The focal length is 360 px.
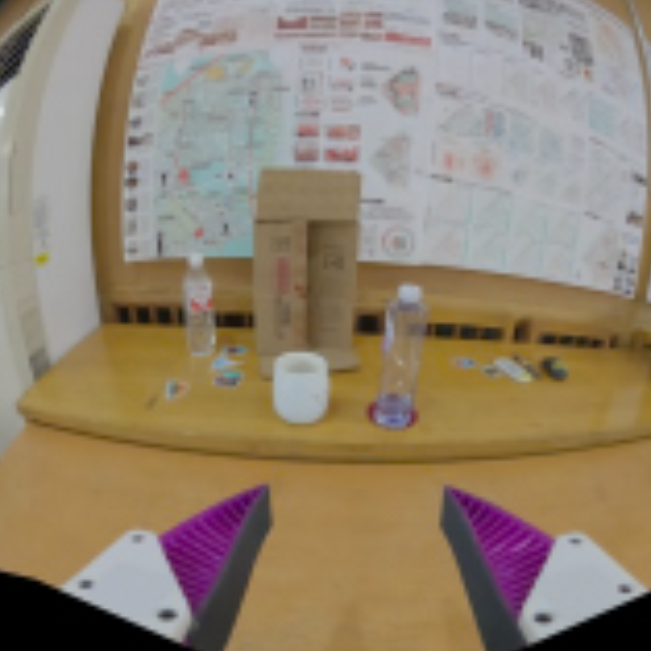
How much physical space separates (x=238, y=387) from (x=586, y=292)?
1.075 meters

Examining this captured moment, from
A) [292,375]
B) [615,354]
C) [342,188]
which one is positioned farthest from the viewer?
[615,354]

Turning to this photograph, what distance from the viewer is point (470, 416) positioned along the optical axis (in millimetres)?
615

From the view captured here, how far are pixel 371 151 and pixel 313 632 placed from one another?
0.954 meters

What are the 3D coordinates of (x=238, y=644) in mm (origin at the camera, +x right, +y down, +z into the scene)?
(-105, 335, 262)

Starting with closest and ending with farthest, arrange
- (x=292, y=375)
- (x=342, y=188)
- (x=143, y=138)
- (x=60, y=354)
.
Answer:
(x=292, y=375) → (x=342, y=188) → (x=60, y=354) → (x=143, y=138)

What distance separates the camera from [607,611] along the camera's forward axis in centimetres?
4.2

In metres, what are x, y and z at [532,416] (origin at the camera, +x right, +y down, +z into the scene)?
(0.405, 0.174, 0.612)

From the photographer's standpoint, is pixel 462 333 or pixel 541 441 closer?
pixel 541 441

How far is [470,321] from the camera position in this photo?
3.205 feet

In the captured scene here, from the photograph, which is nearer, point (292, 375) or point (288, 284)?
point (292, 375)

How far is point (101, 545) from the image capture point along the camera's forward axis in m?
0.352

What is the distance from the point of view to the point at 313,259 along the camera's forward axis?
0.790 m

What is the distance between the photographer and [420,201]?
0.873m

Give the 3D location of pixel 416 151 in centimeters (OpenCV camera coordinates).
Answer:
(22.1, -44.8, 82.8)

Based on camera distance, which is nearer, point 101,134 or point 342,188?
point 342,188

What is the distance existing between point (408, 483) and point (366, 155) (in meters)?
0.747

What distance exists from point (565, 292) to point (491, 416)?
2.070 feet

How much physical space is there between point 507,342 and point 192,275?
0.860 m

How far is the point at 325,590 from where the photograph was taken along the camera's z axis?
1.126ft

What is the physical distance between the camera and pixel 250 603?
0.319 metres

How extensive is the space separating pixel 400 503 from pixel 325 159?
780mm

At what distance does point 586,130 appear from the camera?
2.481ft
